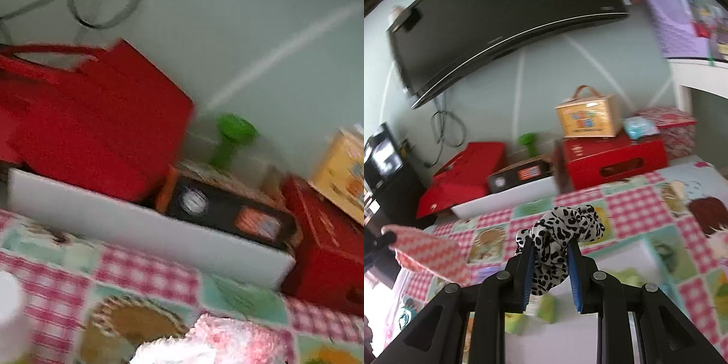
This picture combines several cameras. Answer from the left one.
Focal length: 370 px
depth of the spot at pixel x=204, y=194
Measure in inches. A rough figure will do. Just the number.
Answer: 18
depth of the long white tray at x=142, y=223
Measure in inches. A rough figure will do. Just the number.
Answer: 18
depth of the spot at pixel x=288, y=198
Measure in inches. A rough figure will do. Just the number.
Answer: 26
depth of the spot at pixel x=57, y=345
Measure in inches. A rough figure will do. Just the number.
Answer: 12
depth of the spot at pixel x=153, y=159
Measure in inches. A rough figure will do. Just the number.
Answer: 19
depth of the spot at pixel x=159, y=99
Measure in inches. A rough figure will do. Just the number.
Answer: 23
